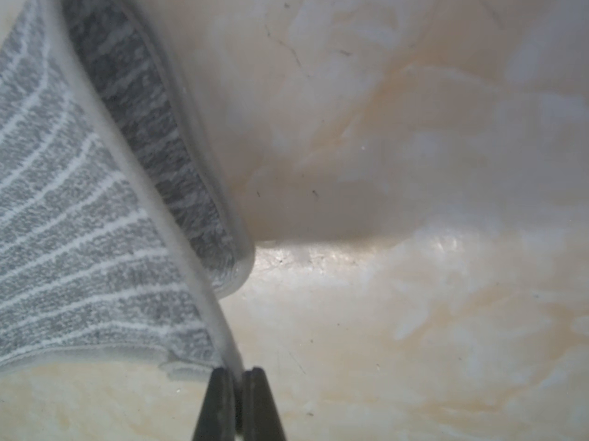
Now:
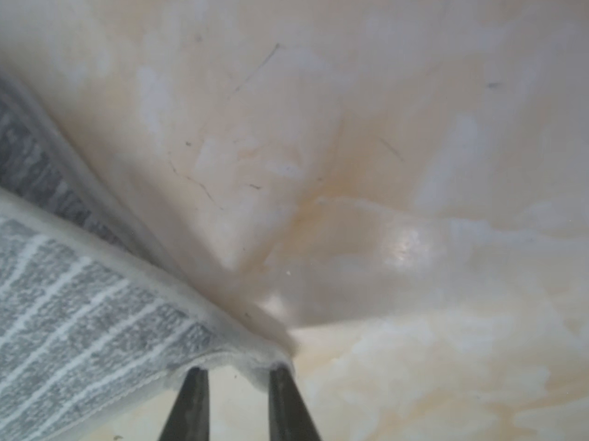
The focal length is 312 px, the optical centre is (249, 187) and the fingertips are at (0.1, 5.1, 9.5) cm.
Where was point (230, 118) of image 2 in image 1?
out of view
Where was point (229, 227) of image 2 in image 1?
[312, 96]
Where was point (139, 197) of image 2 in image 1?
[230, 62]
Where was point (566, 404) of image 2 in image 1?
out of view
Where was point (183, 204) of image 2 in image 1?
[271, 71]
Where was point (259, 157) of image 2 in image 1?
[354, 21]
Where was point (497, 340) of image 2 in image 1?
[569, 234]
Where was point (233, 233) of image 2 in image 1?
[315, 102]
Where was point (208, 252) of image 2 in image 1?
[287, 122]
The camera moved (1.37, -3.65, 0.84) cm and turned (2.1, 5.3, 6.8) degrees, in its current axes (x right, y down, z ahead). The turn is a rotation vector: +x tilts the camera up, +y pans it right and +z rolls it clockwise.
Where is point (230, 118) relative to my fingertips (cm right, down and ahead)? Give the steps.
Same point in image 1: out of view, so can't triangulate
Depth ≈ 8.3 cm
Right of the camera = (x − centre x) × depth ÷ focal length = (230 − 249) × 8.3 ÷ 312 = -0.5 cm
Down from the camera = (y − centre y) × depth ÷ focal length = (118 − 187) × 8.3 ÷ 312 = -1.8 cm
From the fingertips = (right, down, depth) − fingertips = (-0.5, -1.8, 8.3) − (0.1, 5.1, 9.5) = (-0.6, -6.9, -1.2) cm
Between the fingers? no
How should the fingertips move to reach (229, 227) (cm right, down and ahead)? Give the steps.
Same point in image 1: (312, 96)
Lens distortion: small
Without the rotation = (312, 96) rotated by (-2.1, -5.3, -6.8) degrees = (272, 104)
Shift in y = 104 − 227 = -123 px
Pixels from centre = 104 − 187 = -83 px
Depth = (focal length × move down − pixels from centre × move ahead) ÷ shift = (312 × (-3.65) − (-83) × 0.84) ÷ (-123) = (-1138.8 − (-69.72)) ÷ (-123) = -1069.08 ÷ (-123) = 8.7 cm
Right of the camera = (x − centre x) × depth ÷ focal length = (229 − 249) × 8.7 ÷ 312 = -0.6 cm
Down from the camera = (y − centre y) × depth ÷ focal length = (227 − 187) × 8.7 ÷ 312 = 1.1 cm
From the fingertips = (right, down, depth) − fingertips = (-0.6, 1.1, 8.7) − (0.1, 5.1, 9.5) = (-0.7, -4.0, -0.8) cm
Between the fingers? no
